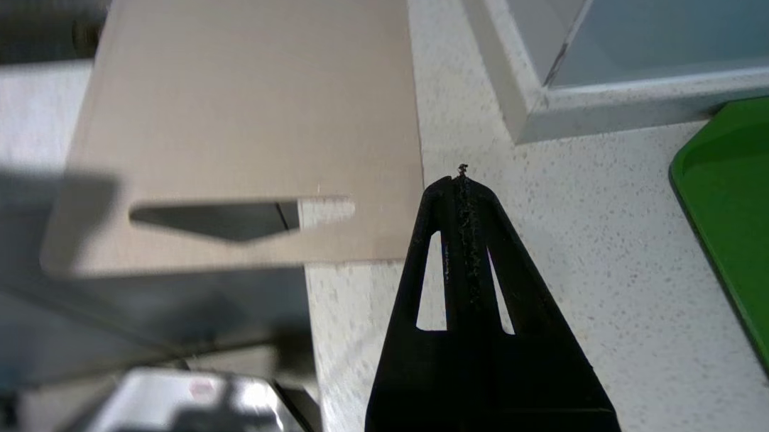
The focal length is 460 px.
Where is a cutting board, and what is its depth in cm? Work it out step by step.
Location: (250, 105)
Endpoints: (80, 114), (415, 114)
Span in pixels = 415 - 80 = 335 px
Actual span ≈ 24.9 cm
Depth = focal length * actual span / span in pixels = 460 * 24.9 / 335 = 34.2 cm
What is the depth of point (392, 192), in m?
0.328
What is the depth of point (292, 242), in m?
0.312
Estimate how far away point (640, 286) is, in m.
0.313
